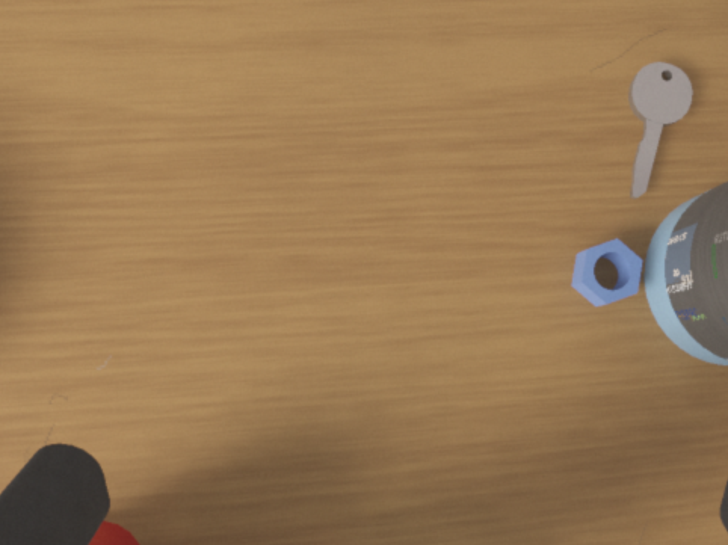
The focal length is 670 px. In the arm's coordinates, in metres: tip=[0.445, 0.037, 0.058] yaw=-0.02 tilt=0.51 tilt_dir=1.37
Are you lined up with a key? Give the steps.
Key: pixel (656, 113)
Going straight down, the gripper lands at: (374, 411)
Offset right in the picture ≈ 0.096 m
Offset up in the picture ≈ 0.103 m
Picture right, in the arm's axes = (cos(yaw), sin(yaw)) = (cos(-0.02), sin(-0.02)) = (1.000, -0.020)
Picture up, in the arm's axes = (-sin(yaw), cos(yaw)) = (0.020, 1.000)
Move = offset right × picture right + offset up × picture up = 0.096 × (1.000, -0.020) + 0.103 × (0.020, 1.000) = (0.098, 0.101) m
Goal = tip + move = (0.445, 0.037) + (0.098, 0.101) = (0.543, 0.138) m
Distance to move = √(0.098² + 0.101²) = 0.141 m
Lined up (within 0.02 m)? 0.141 ≥ 0.02, so no
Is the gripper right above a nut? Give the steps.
Nut: pixel (624, 272)
Going straight down, the gripper lands at: (374, 411)
Offset right in the picture ≈ 0.083 m
Offset up in the picture ≈ 0.047 m
Picture right, in the arm's axes = (cos(yaw), sin(yaw)) = (cos(-0.02), sin(-0.02)) = (1.000, -0.020)
Picture up, in the arm's axes = (-sin(yaw), cos(yaw)) = (0.020, 1.000)
Move = offset right × picture right + offset up × picture up = 0.083 × (1.000, -0.020) + 0.047 × (0.020, 1.000) = (0.084, 0.045) m
Goal = tip + move = (0.445, 0.037) + (0.084, 0.045) = (0.529, 0.082) m
Distance to move = √(0.084² + 0.045²) = 0.095 m
Lined up (within 0.02 m)? 0.095 ≥ 0.02, so no
